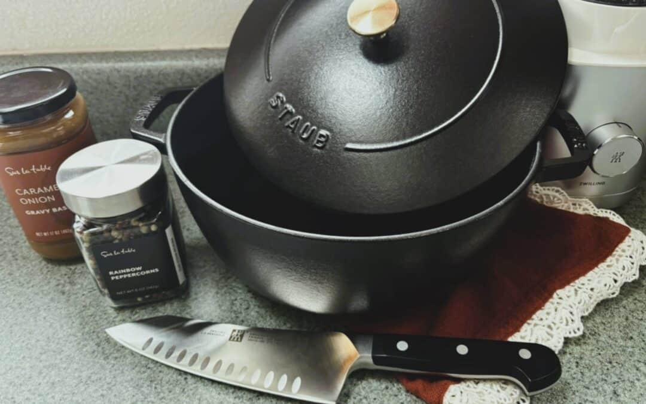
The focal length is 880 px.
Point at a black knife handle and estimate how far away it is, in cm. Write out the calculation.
Pixel: (470, 360)
Edge pixels: (372, 348), (559, 368)
Apparent size = √((559 - 372)² + (368 - 348)²) = 188 px
Physical size ≈ 11.9 cm
Depth = focal length × physical size / apparent size = 880 × 11.9 / 188 = 55.7 cm
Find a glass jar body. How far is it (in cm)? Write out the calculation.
Pixel: (136, 255)
Edge pixels: (76, 240), (185, 265)
Apparent size = √((185 - 76)² + (265 - 240)²) = 112 px
Physical size ≈ 7.6 cm
Depth = focal length × physical size / apparent size = 880 × 7.6 / 112 = 59.7 cm
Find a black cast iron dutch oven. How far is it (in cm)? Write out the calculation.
Pixel: (313, 233)
Edge pixels: (132, 133), (468, 259)
Apparent size = √((468 - 132)² + (259 - 133)²) = 359 px
Physical size ≈ 22.7 cm
Depth = focal length × physical size / apparent size = 880 × 22.7 / 359 = 55.6 cm
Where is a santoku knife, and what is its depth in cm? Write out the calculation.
Pixel: (329, 355)
Edge pixels: (109, 332), (558, 368)
Apparent size = √((558 - 109)² + (368 - 332)²) = 450 px
Physical size ≈ 29.0 cm
Depth = focal length × physical size / apparent size = 880 × 29.0 / 450 = 56.7 cm
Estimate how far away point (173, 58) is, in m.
0.746
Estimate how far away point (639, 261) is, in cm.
61.8
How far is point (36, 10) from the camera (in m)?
0.730
